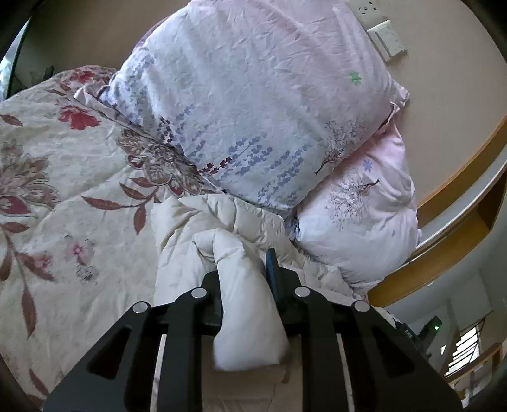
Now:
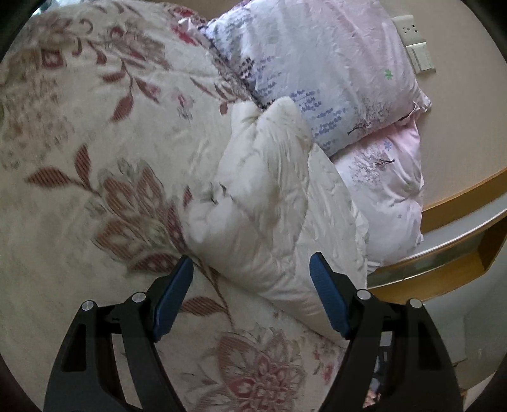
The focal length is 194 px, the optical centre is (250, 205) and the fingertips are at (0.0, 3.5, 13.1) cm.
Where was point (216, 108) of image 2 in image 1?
[127, 228]
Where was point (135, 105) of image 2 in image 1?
[36, 302]
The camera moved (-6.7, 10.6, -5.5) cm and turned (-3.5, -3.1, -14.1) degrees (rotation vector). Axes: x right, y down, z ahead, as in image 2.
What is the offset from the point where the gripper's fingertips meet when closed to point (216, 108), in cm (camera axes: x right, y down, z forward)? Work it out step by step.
Same point in image 1: (127, 228)
Lens distortion: too large to triangulate
Depth by eye ≈ 21.9 cm
Right of the camera ≈ -4.3 cm
Down from the camera ≈ -12.0 cm
Offset = (right, down, depth) − fingertips = (-4.3, -12.0, 21.9) − (0.0, 3.5, 13.1) = (-4.3, -15.5, 8.8) cm
Is that point where the fingertips would close? no
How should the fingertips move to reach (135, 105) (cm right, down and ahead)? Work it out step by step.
Same point in image 1: (36, 302)
Lens distortion: too large to triangulate
Depth by eye ≈ 12.2 cm
Right of the camera ≈ -9.4 cm
Down from the camera ≈ -8.1 cm
Offset = (right, down, depth) − fingertips = (-9.4, -8.1, 12.2) − (0.0, 3.5, 13.1) = (-9.4, -11.6, -0.9) cm
Is that point where the fingertips would close? no
